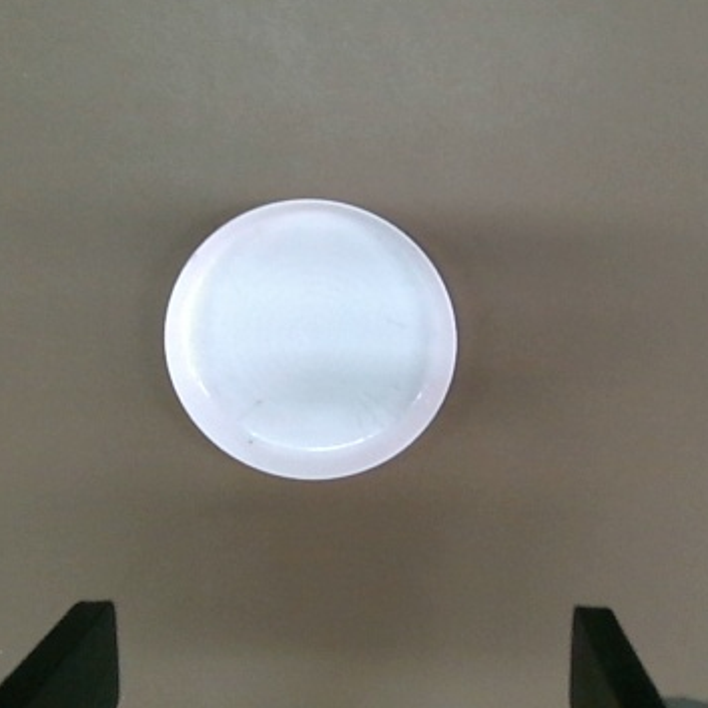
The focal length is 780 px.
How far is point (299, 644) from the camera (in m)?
0.566
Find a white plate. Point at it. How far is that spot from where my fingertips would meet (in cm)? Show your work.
Where the fingertips would meet: pixel (351, 624), depth: about 16.4 cm
White plate: pixel (309, 319), depth: about 50.2 cm
Forward = object depth - fingertip depth = 50.2 - 16.4 = 33.8 cm
Right of the fingertips: about -4.9 cm
Down from the fingertips: about -7.4 cm
Total distance = sqrt(forward^2 + right^2 + down^2) = sqrt(33.8^2 + (-4.9)^2 + (-7.4)^2) = 34.9 cm
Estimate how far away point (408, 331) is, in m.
0.505
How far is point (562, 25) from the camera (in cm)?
46.7
